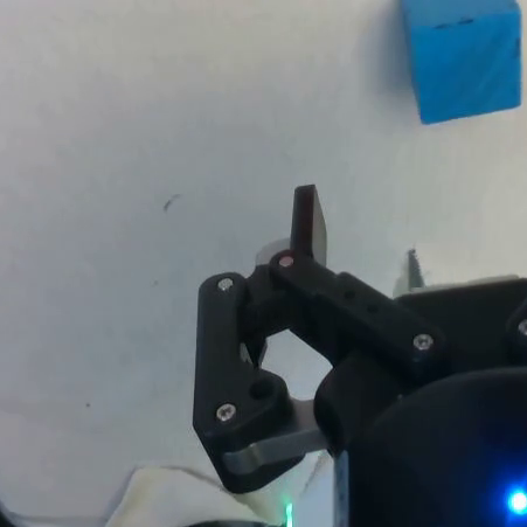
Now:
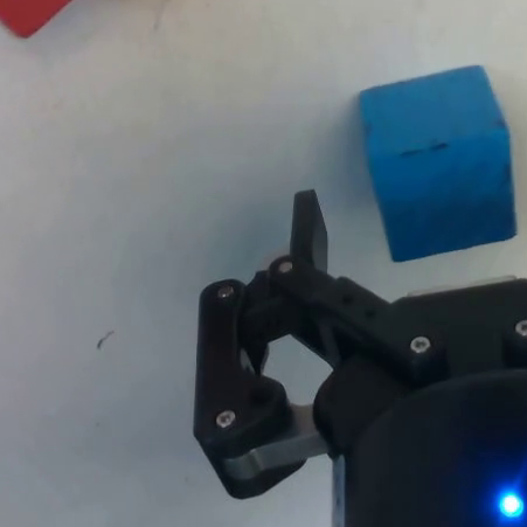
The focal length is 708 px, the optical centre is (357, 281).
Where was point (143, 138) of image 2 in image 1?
[220, 19]
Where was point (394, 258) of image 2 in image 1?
[422, 121]
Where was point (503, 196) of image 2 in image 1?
[512, 68]
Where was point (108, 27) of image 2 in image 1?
out of view
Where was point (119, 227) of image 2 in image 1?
[192, 99]
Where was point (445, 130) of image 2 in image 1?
[470, 10]
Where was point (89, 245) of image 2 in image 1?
[166, 115]
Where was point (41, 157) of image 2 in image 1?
[136, 32]
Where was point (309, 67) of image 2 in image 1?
out of view
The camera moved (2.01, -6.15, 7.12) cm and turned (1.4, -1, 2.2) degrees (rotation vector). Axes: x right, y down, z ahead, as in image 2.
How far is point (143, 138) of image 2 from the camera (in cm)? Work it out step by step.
In image 1: (220, 19)
Lens distortion: small
Without the rotation = (220, 19) rotated by (-1.4, 1, -2.2) degrees = (224, 44)
Shift in y = 44 - 138 = -94 px
Pixels from centre = 44 - 281 = -237 px
Depth = (focal length * move down - pixels from centre * move ahead) / shift = (708 * (-6.15) - (-237) * 7.12) / (-94) = (-4354.2 - (-1687.44)) / (-94) = -2666.76 / (-94) = 28.4 cm
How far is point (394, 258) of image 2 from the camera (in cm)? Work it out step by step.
In image 1: (422, 121)
Lens distortion: small
Without the rotation = (422, 121) rotated by (-1.4, 1, -2.2) degrees = (428, 136)
Shift in y = 136 - 258 = -122 px
Pixels from centre = 136 - 281 = -145 px
Depth = (focal length * move down - pixels from centre * move ahead) / shift = (708 * (-6.15) - (-145) * 7.12) / (-122) = (-4354.2 - (-1032.4)) / (-122) = -3321.8 / (-122) = 27.2 cm
